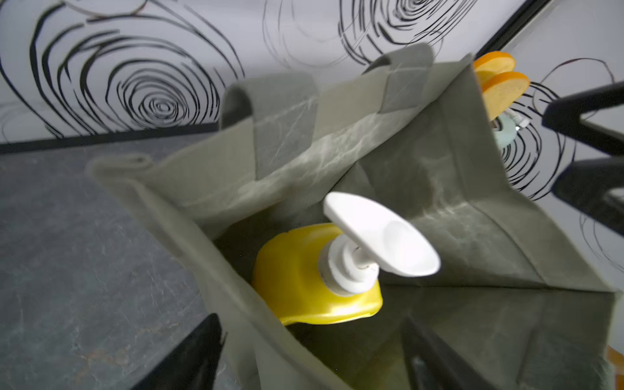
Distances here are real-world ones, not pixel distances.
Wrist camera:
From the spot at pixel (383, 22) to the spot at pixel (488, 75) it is 20.5 cm.
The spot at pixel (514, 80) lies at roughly 32.0 cm from the camera.
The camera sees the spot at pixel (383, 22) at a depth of 41.1 cm.
